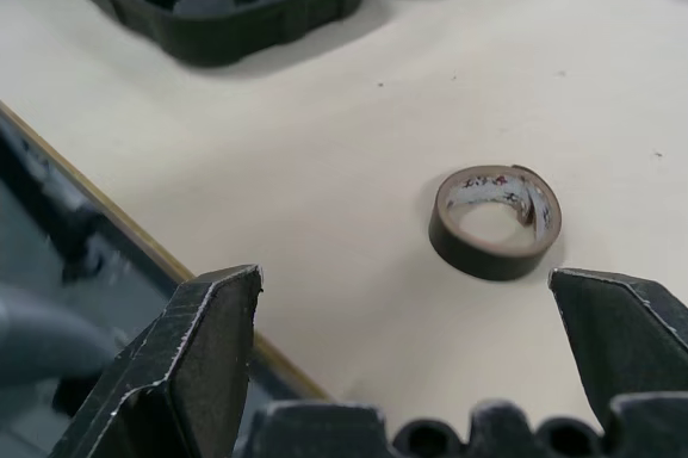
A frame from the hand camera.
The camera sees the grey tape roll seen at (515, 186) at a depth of 206 millimeters.
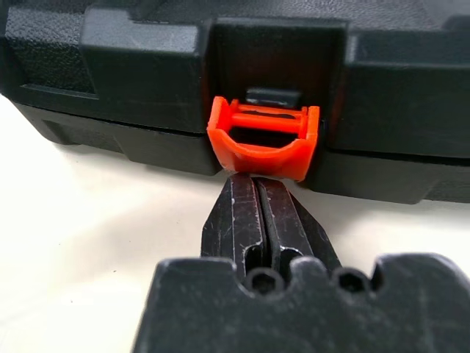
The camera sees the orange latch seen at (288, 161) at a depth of 78 millimeters.
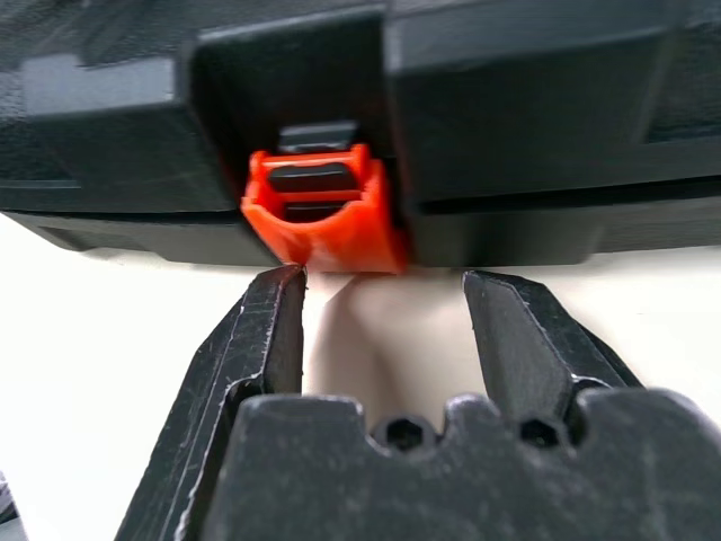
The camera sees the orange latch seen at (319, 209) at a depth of 88 millimeters.
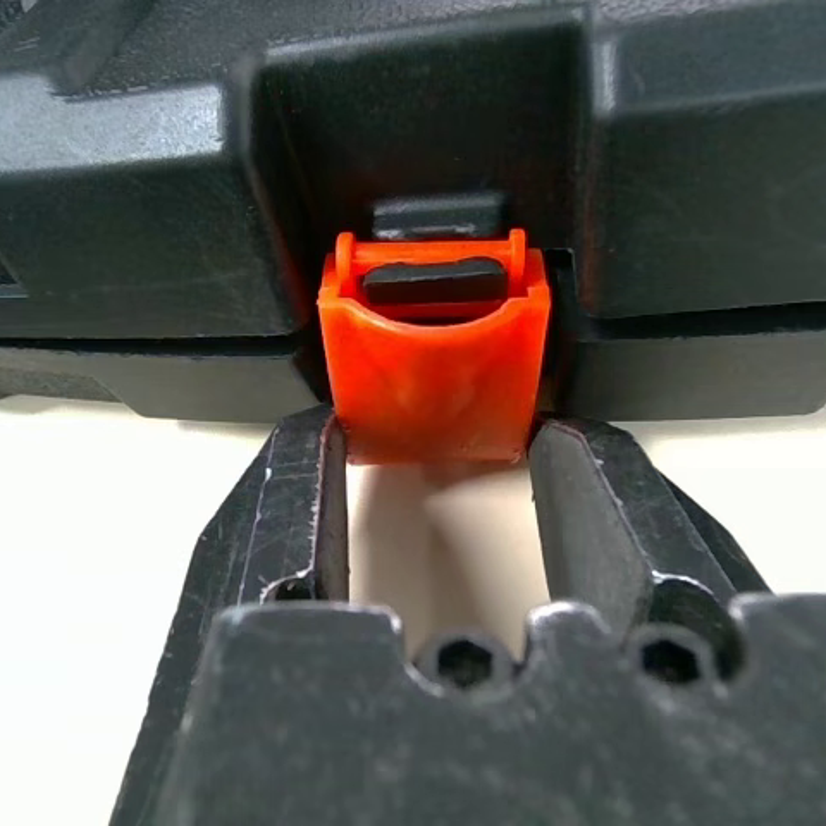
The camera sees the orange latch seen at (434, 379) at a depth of 88 millimeters.
